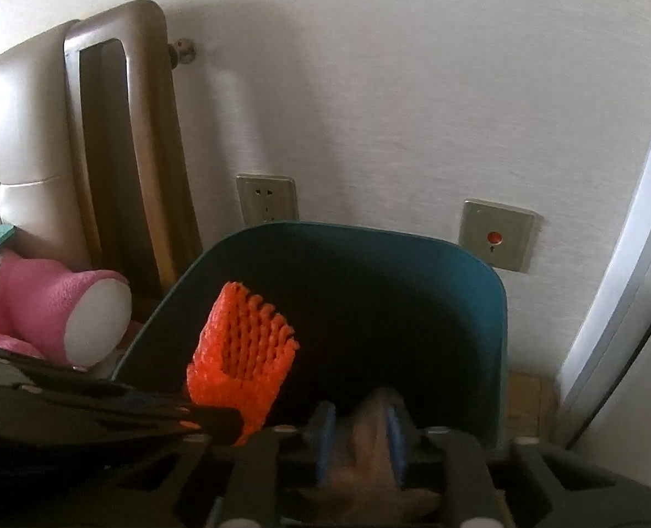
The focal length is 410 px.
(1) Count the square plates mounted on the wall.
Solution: There are two square plates on the wall.
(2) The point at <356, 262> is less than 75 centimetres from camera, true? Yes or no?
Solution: Yes
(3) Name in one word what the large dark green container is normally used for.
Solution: Trash
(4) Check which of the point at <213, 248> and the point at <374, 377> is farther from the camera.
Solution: The point at <374, 377>
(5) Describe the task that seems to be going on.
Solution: The gripper seems to be dropping an orange foam net into a dark green bin.
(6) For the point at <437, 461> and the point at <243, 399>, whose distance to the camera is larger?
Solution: The point at <243, 399>
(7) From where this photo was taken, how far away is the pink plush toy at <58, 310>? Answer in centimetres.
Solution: 43.0 centimetres
